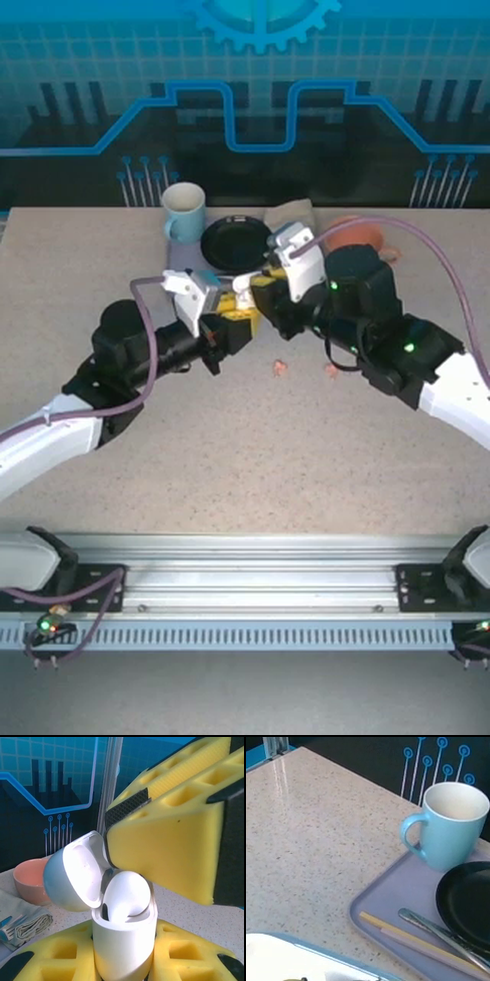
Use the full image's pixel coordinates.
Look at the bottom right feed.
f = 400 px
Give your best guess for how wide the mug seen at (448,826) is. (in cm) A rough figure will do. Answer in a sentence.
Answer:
To grasp the mug seen at (448,826), the gripper must open about 9 cm.
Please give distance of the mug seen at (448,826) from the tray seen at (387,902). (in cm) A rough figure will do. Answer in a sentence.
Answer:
Measured in 3D, the distance from the mug seen at (448,826) to the tray seen at (387,902) is 12 cm.
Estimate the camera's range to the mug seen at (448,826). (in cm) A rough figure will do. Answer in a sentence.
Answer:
From the lens, the mug seen at (448,826) is about 48 cm away.
